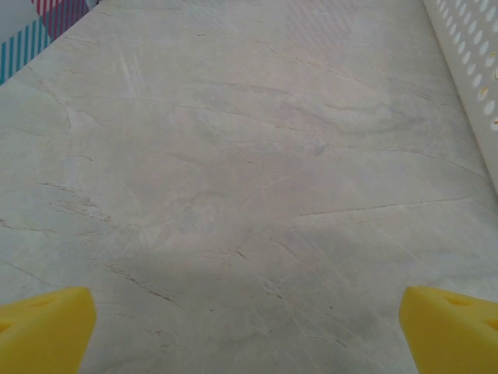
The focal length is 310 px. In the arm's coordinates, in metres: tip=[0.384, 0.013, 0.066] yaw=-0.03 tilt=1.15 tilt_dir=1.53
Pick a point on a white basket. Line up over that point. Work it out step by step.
White basket: at (474, 86)
Where the gripper would land: (244, 343)
Error right in the picture: about 0.158 m
Error up in the picture: about 0.152 m
Picture right, in the arm's axes = (cos(yaw), sin(yaw)) = (cos(-0.03), sin(-0.03)) = (1.000, -0.030)
Picture up, in the arm's axes = (-sin(yaw), cos(yaw)) = (0.030, 1.000)
Move = error right * picture right + error up * picture up = 0.158 * (1.000, -0.030) + 0.152 * (0.030, 1.000) = (0.163, 0.147) m
Target = tip + move = (0.384, 0.013) + (0.163, 0.147) = (0.547, 0.160) m
Length of the move = sqrt(0.163^2 + 0.147^2) = 0.219 m
Lined up before the move (within 0.02 m)? 0.219 >= 0.02, so no
